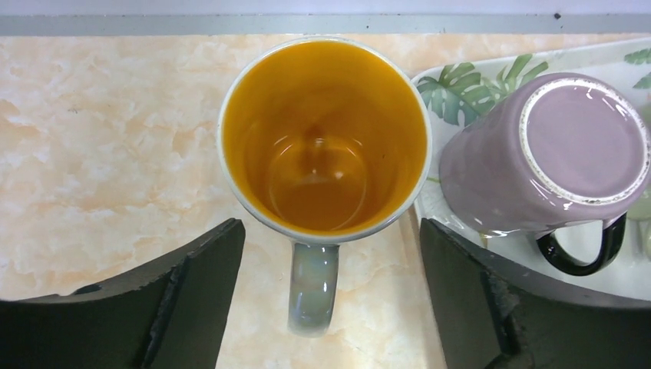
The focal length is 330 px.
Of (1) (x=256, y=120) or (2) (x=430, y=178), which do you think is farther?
(2) (x=430, y=178)

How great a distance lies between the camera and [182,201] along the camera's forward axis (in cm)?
24.1

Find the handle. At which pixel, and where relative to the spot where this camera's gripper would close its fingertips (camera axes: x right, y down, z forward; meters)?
(312,296), offset (-0.007, 0.026, -0.015)

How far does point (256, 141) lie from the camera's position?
18.0cm

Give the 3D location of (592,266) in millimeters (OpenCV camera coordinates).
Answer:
(159, 50, 200)

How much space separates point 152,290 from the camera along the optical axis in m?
0.07

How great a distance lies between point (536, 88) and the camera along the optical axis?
17.6 cm

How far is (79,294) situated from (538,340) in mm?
93

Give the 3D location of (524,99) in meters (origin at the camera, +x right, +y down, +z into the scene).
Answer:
(0.103, -0.045, 0.175)

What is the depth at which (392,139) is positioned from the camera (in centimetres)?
16.9

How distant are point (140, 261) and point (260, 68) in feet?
0.56

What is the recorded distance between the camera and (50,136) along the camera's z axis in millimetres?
243

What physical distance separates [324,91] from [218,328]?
0.12m

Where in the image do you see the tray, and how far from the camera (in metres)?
(460, 84), 0.268 metres

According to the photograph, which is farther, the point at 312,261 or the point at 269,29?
the point at 269,29

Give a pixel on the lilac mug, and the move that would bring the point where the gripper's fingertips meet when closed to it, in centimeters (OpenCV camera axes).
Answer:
(553, 154), offset (11.4, -3.5, 2.0)

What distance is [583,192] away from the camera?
165 mm

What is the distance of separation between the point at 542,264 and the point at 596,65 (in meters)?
0.18

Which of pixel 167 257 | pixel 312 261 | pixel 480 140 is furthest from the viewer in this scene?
pixel 480 140

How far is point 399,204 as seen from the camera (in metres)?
0.13

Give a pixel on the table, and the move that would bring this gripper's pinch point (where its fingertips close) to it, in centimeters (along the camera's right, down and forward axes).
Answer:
(100,154), offset (-17.1, -4.2, 9.4)
